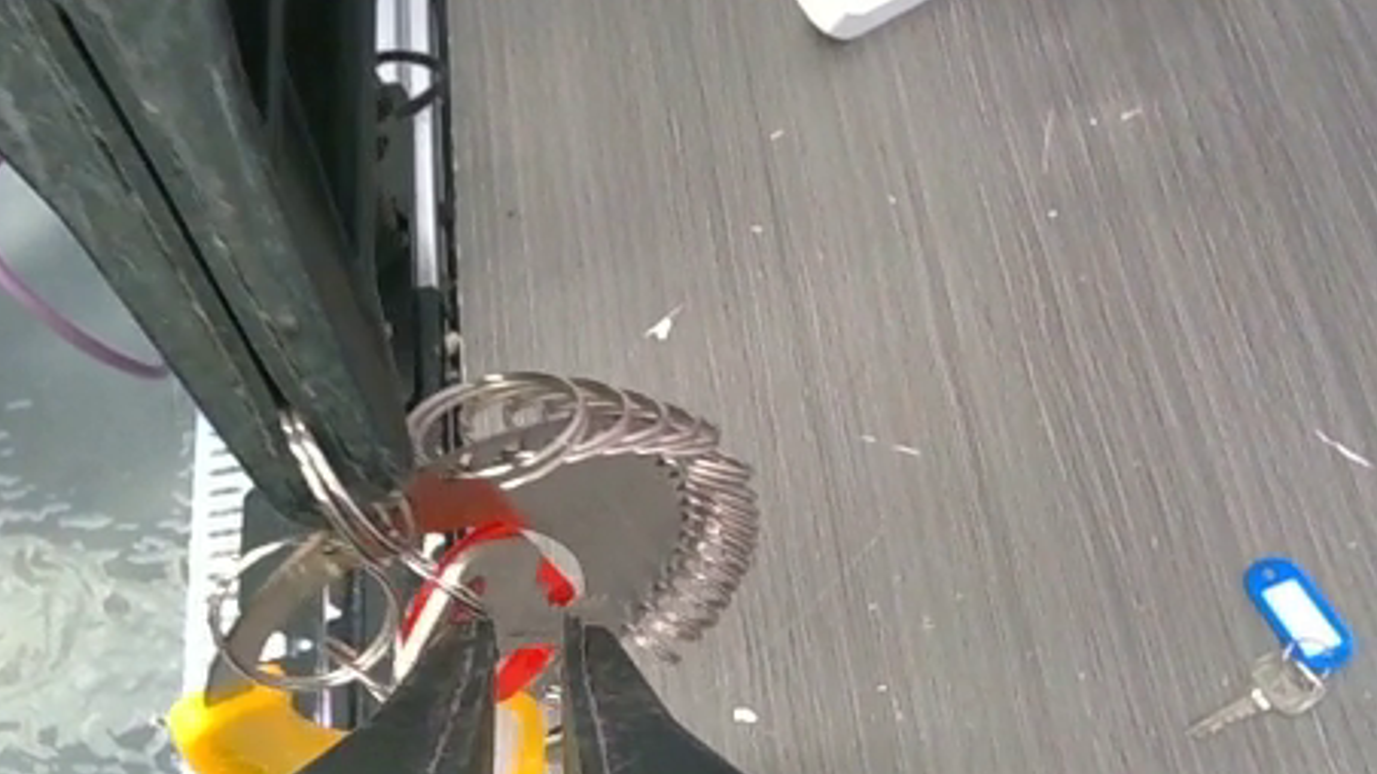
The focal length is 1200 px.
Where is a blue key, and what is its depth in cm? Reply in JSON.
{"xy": [1287, 598], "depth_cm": 46.9}
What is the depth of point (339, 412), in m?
0.13
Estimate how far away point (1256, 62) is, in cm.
56.2
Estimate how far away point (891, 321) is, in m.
0.55
